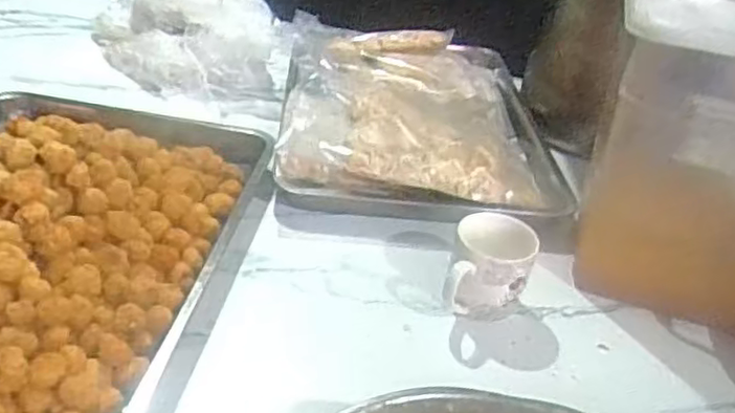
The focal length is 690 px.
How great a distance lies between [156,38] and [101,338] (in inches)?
26.18

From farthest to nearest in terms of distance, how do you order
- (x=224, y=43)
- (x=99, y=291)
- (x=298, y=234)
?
1. (x=224, y=43)
2. (x=298, y=234)
3. (x=99, y=291)

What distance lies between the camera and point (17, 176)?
2.119 feet

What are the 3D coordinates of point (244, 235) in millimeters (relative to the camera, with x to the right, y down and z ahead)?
(-144, 34, 806)

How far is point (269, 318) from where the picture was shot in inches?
28.08

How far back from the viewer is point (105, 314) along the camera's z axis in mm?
612

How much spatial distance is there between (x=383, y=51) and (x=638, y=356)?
633 millimetres

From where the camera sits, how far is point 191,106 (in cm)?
106.0

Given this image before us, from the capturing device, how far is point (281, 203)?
2.878ft

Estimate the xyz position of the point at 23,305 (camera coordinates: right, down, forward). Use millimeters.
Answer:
(-286, 82, 574)

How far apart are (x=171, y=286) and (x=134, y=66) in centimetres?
59.0

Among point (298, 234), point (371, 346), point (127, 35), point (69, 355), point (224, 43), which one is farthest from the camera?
point (127, 35)

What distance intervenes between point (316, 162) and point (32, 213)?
35.3 centimetres

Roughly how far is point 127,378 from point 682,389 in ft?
1.71

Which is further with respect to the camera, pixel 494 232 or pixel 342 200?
pixel 342 200

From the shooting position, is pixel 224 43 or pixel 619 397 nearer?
pixel 619 397

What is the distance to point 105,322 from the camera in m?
0.61

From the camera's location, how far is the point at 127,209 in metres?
0.72

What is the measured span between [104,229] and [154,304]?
0.357 ft

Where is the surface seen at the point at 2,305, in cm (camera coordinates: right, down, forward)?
(-30.4, 8.3, 57.5)

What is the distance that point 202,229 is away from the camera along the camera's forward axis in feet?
2.49

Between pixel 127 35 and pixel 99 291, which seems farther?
pixel 127 35

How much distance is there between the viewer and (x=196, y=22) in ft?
3.71
